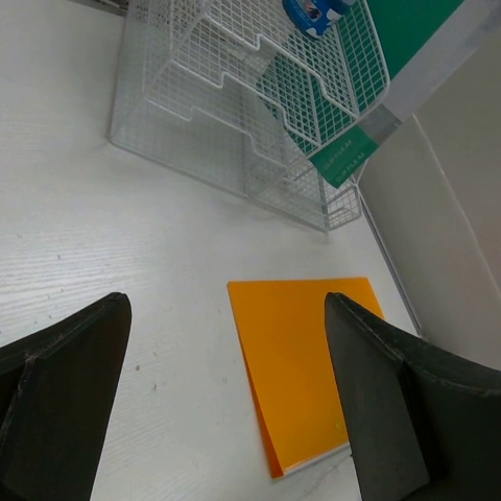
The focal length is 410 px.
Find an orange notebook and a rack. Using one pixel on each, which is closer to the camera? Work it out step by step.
Orange notebook: pixel (279, 313), depth: about 56.8 cm
Rack: pixel (229, 96), depth: about 69.2 cm
Depths: 56.8 < 69.2
Answer: orange notebook
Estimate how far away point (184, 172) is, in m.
0.558
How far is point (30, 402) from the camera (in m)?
0.080
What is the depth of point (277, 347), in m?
0.540
